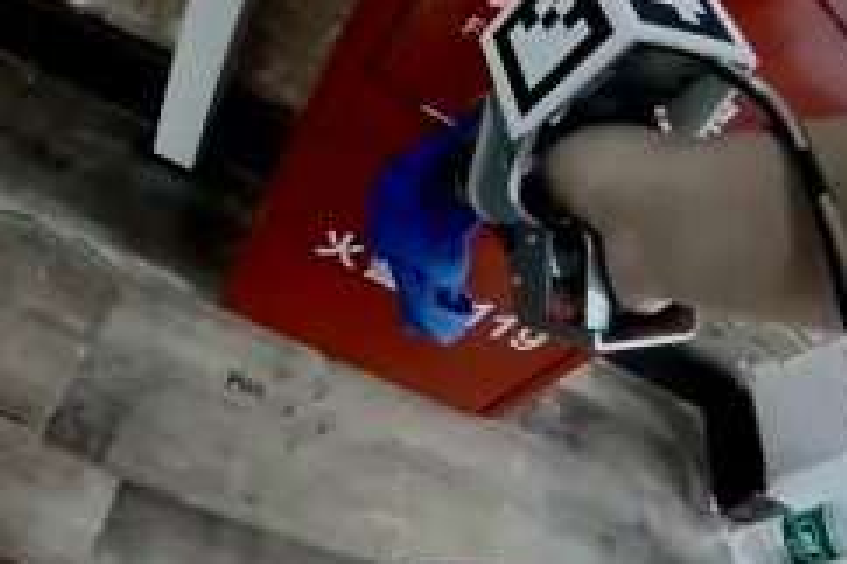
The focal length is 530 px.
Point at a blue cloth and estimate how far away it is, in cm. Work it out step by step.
Pixel: (425, 225)
Edges: (423, 145), (423, 334)
Size in pixels = 334 - 145 = 189 px
True size ≈ 12.4 cm
Distance = focal length * true size / size in pixels = 530 * 12.4 / 189 = 34.8 cm
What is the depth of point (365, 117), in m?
0.342
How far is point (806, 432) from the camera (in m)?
0.722
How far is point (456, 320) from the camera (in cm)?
34.9
